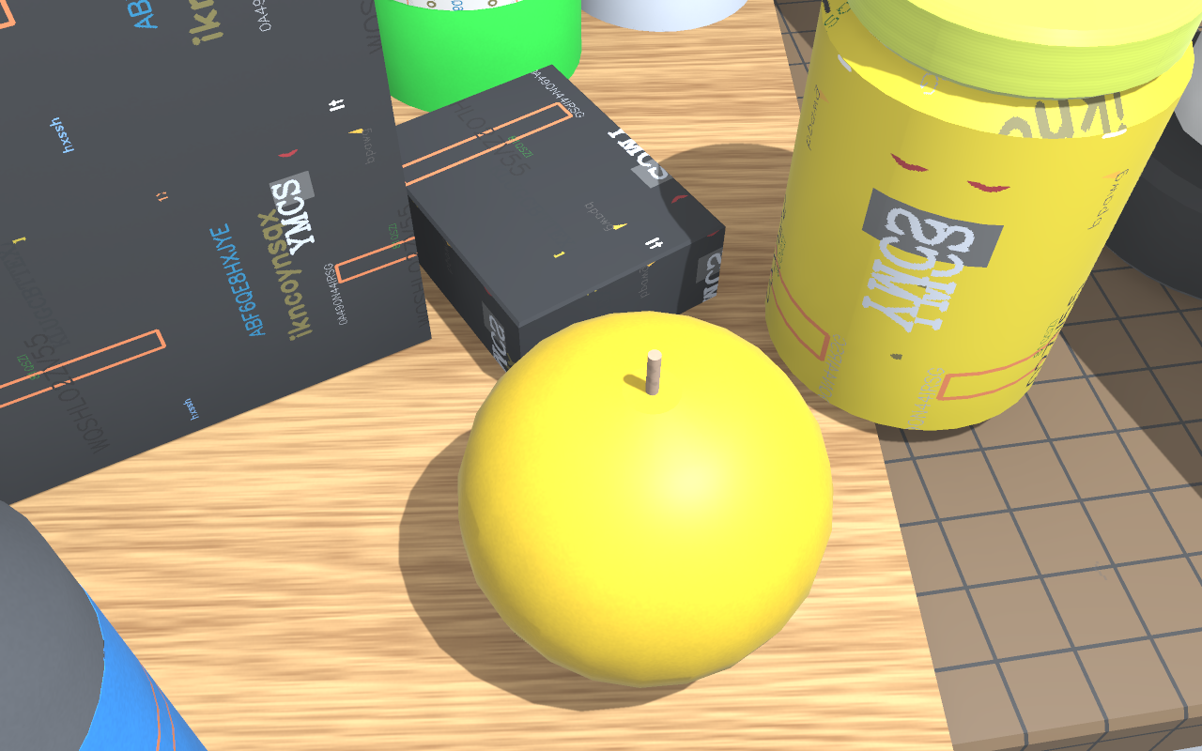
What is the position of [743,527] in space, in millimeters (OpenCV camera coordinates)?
(25, 27, 196)

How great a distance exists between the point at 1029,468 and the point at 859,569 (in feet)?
0.190

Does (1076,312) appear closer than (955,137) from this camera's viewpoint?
No

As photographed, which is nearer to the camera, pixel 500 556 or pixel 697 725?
pixel 500 556

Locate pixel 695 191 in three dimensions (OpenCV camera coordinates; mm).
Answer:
(30, -58, 343)

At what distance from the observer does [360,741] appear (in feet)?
0.765

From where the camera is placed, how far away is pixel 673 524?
192mm

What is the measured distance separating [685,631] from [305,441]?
5.01 inches

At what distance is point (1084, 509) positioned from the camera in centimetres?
27.4

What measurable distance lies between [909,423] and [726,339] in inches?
3.21

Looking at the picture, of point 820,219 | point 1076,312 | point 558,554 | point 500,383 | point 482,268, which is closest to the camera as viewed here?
point 558,554

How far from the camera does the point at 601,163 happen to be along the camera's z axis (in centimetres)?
30.7

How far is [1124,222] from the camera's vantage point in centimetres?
31.8

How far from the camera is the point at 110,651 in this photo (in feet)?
0.499

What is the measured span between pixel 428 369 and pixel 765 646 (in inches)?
4.57

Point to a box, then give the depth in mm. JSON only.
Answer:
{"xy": [549, 215], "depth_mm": 294}

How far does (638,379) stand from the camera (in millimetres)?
204

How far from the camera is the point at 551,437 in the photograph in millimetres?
200
